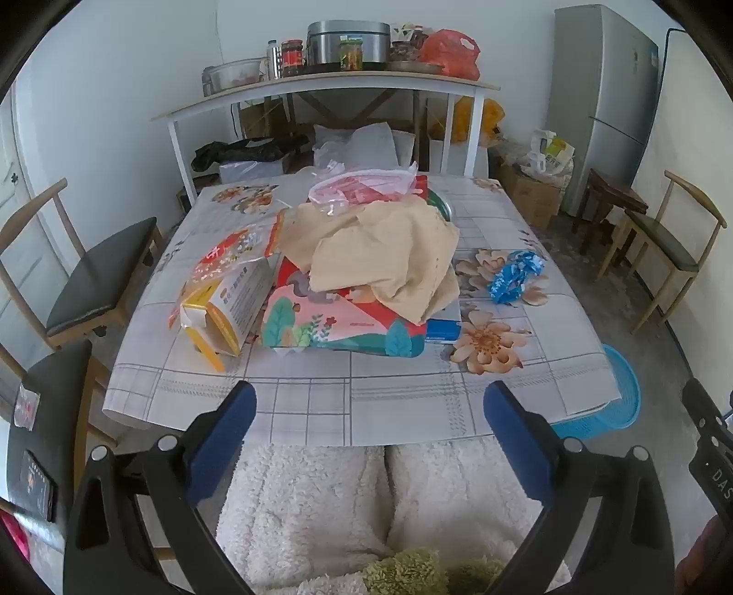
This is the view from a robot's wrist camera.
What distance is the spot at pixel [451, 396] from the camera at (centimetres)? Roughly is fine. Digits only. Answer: 23
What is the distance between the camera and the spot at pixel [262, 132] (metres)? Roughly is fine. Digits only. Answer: 1.35
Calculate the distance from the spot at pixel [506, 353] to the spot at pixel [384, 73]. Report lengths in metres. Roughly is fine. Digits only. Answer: 0.77
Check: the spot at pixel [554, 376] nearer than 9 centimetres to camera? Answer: No.
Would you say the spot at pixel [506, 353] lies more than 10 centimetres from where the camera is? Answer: Yes.
